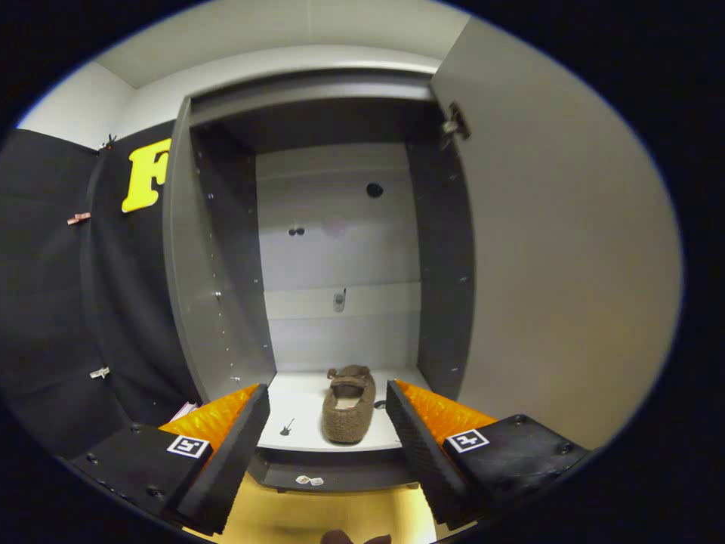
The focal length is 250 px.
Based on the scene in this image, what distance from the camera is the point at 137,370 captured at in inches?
20.51

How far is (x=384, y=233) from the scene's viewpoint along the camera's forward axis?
532mm

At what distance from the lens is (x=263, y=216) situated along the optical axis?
0.51m

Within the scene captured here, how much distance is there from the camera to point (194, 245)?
25.2cm

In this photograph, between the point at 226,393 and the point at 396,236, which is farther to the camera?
the point at 396,236

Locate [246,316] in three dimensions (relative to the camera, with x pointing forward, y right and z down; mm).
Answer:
(401, -205, 90)

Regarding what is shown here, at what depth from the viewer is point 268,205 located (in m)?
0.51

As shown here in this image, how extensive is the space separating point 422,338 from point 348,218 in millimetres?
342

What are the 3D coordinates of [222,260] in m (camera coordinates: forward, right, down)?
(0.328, -0.208, -0.022)

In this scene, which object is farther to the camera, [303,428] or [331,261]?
[331,261]

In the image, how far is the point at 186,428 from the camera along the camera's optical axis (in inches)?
2.64

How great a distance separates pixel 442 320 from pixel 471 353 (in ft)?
0.38

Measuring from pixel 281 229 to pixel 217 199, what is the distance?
20.1 centimetres

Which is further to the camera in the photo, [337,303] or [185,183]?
[337,303]

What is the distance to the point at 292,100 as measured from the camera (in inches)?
9.45

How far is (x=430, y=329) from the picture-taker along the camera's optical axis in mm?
476

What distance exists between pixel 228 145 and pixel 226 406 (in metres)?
0.45
